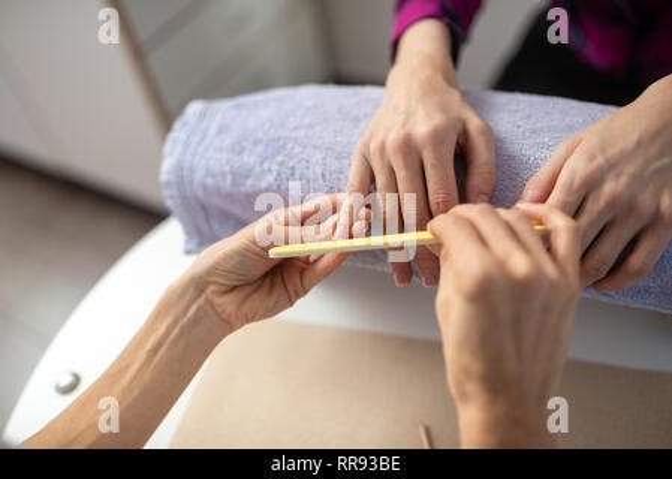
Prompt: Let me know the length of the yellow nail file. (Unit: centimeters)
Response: 16.7 centimetres

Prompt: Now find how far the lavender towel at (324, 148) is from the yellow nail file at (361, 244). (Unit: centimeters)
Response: 12.9 centimetres

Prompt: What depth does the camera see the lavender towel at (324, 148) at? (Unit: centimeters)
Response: 48.0 centimetres

